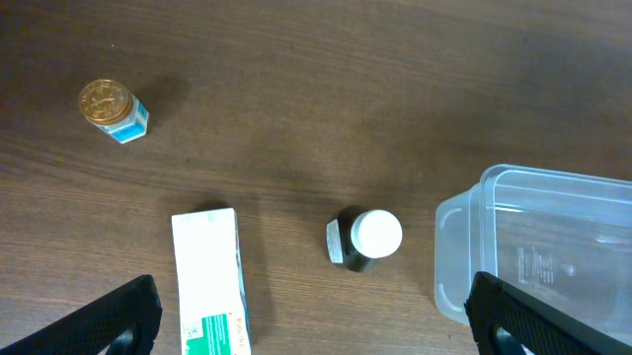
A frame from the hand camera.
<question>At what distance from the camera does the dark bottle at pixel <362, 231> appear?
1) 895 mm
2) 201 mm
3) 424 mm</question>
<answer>2</answer>
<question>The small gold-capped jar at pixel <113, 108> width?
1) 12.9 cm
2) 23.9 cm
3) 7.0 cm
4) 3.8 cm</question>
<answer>4</answer>
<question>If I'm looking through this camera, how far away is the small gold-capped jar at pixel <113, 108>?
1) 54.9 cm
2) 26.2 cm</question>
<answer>2</answer>
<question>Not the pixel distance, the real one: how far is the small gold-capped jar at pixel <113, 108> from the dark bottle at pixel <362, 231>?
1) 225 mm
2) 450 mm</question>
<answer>1</answer>
